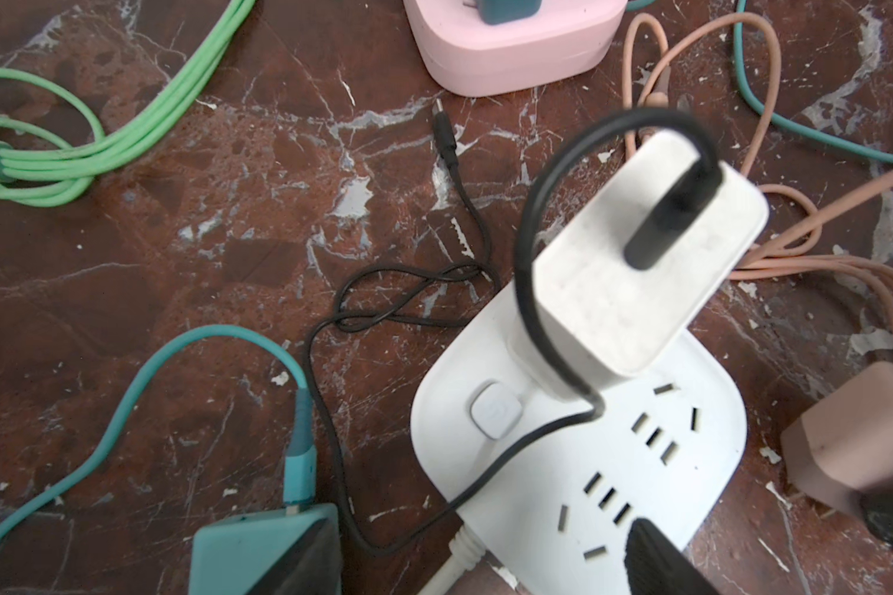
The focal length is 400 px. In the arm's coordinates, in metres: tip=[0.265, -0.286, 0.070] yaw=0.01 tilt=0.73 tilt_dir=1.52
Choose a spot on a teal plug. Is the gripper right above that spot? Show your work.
Teal plug: at (251, 552)
Going straight down, the gripper lands at: (472, 517)
Error right in the image: about -0.068 m
Error up in the image: about -0.009 m
Image right, in the arm's axes = (cos(yaw), sin(yaw)) = (cos(0.01), sin(0.01)) = (1.000, 0.010)
Image up, in the arm's axes = (-sin(yaw), cos(yaw)) = (-0.010, 1.000)
Move = error right * image right + error up * image up = -0.068 * (1.000, 0.010) + (-0.009) * (-0.010, 1.000) = (-0.068, -0.010) m
Goal = tip + move = (0.265, -0.286) + (-0.068, -0.010) = (0.197, -0.296) m
Length of the move = sqrt((-0.068)^2 + (-0.010)^2) = 0.069 m
Lined up (within 0.02 m)? 0.069 >= 0.02, so no
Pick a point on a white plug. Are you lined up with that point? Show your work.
White plug: at (594, 296)
Going straight down, the gripper lands at: (472, 517)
Error right in the image: about 0.022 m
Error up in the image: about 0.050 m
Image right, in the arm's axes = (cos(yaw), sin(yaw)) = (cos(0.01), sin(0.01)) = (1.000, 0.010)
Image up, in the arm's axes = (-sin(yaw), cos(yaw)) = (-0.010, 1.000)
Move = error right * image right + error up * image up = 0.022 * (1.000, 0.010) + 0.050 * (-0.010, 1.000) = (0.021, 0.050) m
Goal = tip + move = (0.265, -0.286) + (0.021, 0.050) = (0.286, -0.236) m
Length of the move = sqrt(0.021^2 + 0.050^2) = 0.054 m
Lined up (within 0.02 m)? 0.054 >= 0.02, so no
